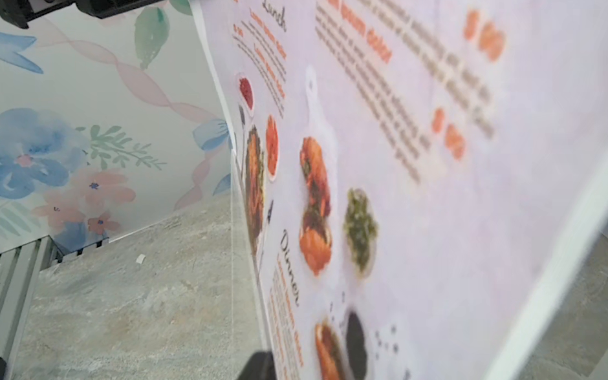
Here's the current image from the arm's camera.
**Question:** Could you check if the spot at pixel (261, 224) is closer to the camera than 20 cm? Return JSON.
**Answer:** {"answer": true}

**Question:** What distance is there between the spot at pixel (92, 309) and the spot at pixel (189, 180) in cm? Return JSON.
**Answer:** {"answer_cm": 23.7}

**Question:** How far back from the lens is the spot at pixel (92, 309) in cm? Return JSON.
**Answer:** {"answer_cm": 64.1}

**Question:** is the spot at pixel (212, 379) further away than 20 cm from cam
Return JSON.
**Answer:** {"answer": true}

